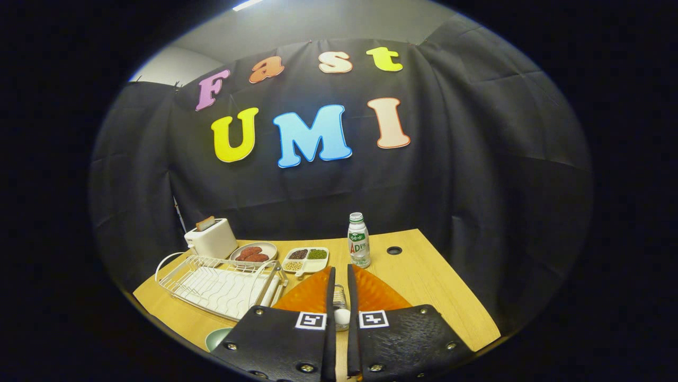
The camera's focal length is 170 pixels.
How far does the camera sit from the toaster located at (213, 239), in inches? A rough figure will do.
around 20 in
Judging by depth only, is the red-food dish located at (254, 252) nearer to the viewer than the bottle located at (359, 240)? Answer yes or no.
no
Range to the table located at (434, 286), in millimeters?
around 342 mm
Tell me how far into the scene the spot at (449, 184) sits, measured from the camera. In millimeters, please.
around 749 mm
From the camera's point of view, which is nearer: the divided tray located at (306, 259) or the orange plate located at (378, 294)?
the orange plate
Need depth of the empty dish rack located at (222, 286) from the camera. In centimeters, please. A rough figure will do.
around 37 cm
